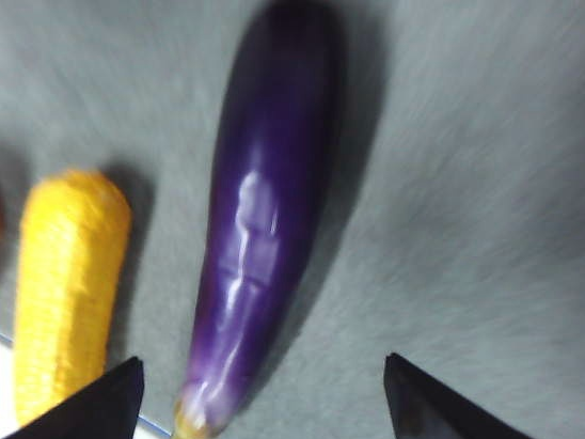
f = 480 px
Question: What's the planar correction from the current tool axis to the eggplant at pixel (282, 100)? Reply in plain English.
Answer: The alignment correction needed for the eggplant at pixel (282, 100) in the gripper's frame is 0.2 inches to the right and 2.4 inches up.

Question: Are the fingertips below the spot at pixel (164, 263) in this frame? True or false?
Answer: True.

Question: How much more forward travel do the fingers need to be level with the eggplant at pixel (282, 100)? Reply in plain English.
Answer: Ignoring sideways offset, the eggplant at pixel (282, 100) is ahead of the fingertips along the approach axis by 3.2 inches.

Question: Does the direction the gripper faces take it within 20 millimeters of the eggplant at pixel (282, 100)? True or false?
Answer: False

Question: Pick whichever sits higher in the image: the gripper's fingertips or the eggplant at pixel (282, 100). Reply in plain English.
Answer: In the image, the eggplant at pixel (282, 100) appears higher than the gripper's fingertips.

